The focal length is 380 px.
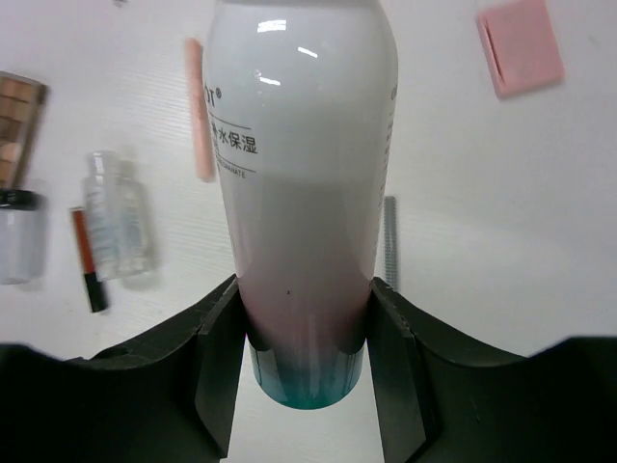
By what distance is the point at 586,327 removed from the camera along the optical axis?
0.308 metres

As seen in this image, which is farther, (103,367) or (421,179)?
(421,179)

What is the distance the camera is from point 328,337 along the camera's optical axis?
11.7 cm

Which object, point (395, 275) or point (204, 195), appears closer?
point (395, 275)

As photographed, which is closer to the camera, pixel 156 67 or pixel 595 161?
pixel 595 161

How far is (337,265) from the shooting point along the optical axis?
102 millimetres

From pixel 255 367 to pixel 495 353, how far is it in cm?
8.9

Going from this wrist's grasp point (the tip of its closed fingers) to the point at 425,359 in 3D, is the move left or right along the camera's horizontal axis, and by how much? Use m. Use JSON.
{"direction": "right", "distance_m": 0.023}

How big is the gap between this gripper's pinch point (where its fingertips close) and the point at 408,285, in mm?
201

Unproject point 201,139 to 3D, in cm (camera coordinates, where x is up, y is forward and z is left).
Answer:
(8.3, 34.8, 9.5)

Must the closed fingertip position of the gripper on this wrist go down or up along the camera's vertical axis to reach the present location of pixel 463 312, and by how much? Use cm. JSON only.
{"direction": "down", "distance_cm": 4.9}

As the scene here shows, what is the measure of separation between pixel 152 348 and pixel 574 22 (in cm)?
39.6

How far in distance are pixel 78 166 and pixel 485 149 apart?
380mm

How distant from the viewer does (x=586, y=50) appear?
0.309m

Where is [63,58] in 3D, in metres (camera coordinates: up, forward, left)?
(0.172, 0.376, 0.242)

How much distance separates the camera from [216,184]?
0.352 m

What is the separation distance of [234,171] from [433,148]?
275 millimetres

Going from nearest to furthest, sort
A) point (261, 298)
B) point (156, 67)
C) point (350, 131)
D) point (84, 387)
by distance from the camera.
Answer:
point (84, 387), point (350, 131), point (261, 298), point (156, 67)

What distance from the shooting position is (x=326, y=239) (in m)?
0.095

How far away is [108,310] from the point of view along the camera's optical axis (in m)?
0.366

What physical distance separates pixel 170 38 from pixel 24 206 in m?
0.213

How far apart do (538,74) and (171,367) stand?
1.181 feet

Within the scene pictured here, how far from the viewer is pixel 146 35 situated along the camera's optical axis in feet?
1.192

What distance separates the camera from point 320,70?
7.3 centimetres

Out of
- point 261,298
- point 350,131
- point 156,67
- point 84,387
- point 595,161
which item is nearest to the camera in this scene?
point 84,387

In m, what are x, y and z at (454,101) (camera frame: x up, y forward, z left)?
(0.110, 0.323, -0.128)

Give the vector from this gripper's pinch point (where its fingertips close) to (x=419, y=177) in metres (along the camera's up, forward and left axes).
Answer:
(0.066, 0.178, -0.099)
